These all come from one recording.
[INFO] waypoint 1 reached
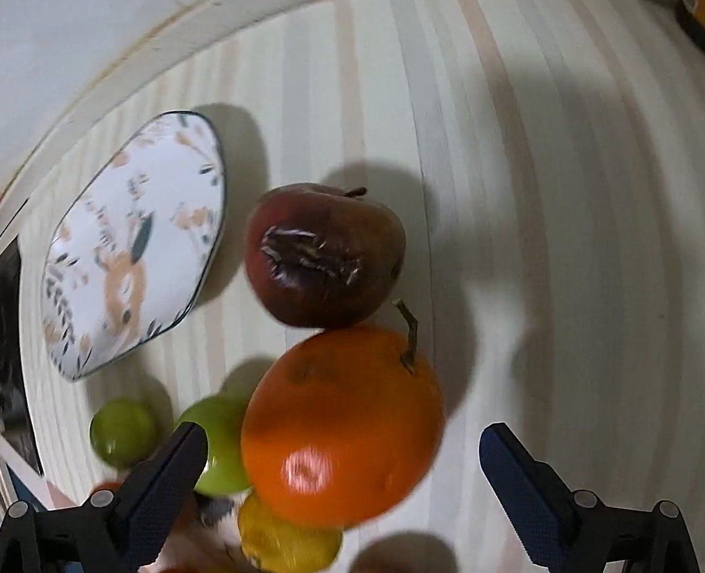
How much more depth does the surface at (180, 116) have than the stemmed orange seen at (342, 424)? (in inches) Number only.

3.6

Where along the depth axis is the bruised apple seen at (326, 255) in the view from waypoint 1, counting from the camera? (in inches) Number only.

4.6

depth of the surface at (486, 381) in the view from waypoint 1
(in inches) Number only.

5.8

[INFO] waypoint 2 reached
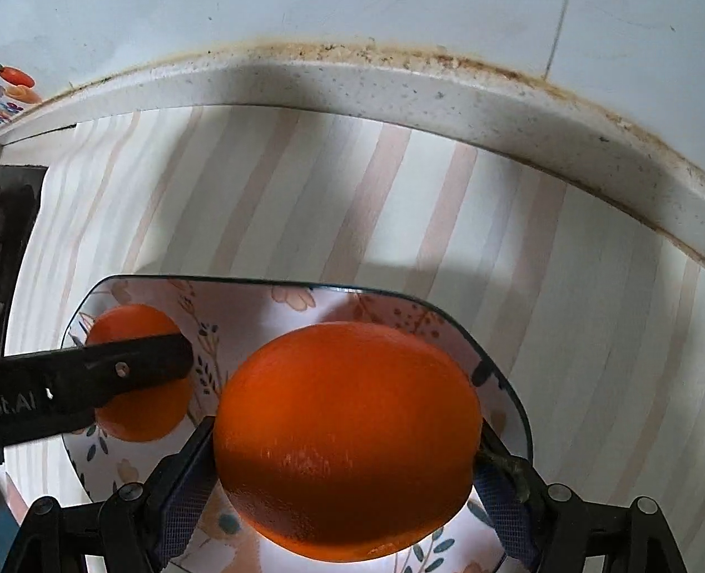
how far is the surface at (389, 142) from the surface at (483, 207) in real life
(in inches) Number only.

2.3

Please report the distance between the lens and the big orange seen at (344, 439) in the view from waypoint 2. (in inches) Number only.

3.0

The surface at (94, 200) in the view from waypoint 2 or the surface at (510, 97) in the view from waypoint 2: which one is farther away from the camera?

surface at (94, 200) in the view from waypoint 2

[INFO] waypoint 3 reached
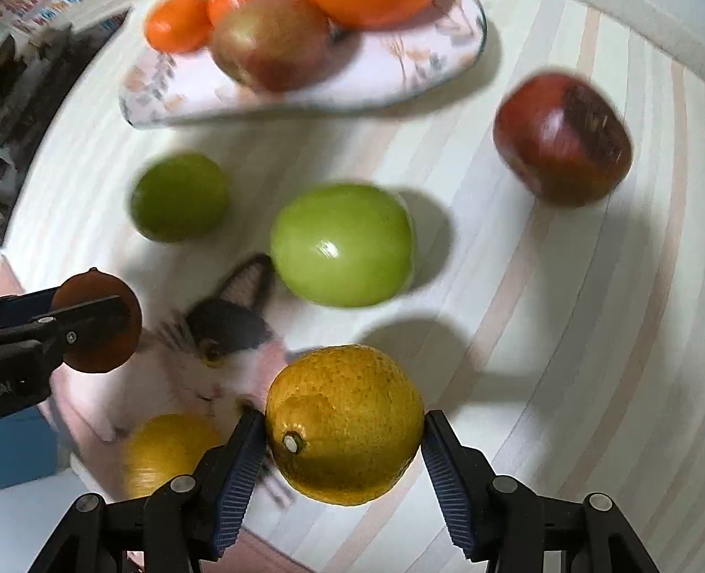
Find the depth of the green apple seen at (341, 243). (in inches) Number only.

4.6

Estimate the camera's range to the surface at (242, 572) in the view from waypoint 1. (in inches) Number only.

7.2

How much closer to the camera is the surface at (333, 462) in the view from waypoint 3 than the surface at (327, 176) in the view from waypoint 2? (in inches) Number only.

3.3

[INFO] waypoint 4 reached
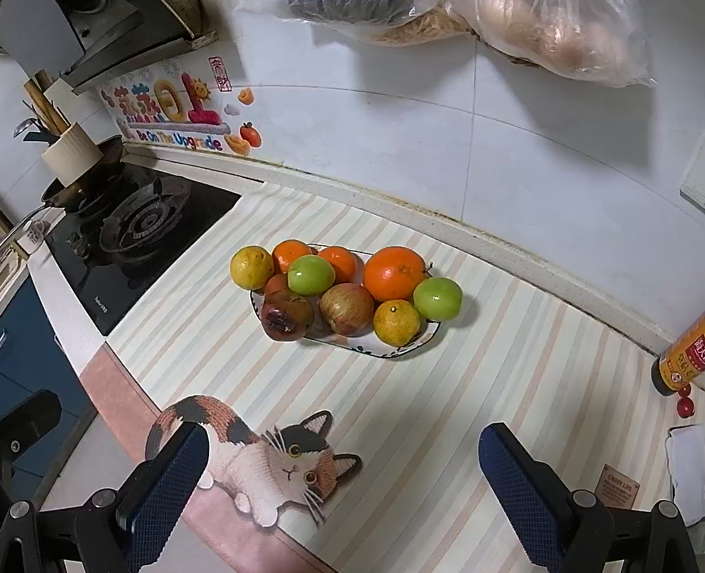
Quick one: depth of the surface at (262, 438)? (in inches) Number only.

15.3

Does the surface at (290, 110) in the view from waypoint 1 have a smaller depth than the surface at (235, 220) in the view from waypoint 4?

yes

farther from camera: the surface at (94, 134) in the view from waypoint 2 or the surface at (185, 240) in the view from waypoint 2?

surface at (94, 134) in the view from waypoint 2

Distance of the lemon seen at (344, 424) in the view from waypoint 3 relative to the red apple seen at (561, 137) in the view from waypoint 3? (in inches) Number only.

5.1

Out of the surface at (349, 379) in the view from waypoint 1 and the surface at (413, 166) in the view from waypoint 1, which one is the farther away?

surface at (413, 166) in the view from waypoint 1

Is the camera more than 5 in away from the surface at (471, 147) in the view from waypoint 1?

yes

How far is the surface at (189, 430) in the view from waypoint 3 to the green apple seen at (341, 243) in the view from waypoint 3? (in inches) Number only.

4.2

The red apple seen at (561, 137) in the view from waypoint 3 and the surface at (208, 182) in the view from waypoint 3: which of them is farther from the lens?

surface at (208, 182) in the view from waypoint 3

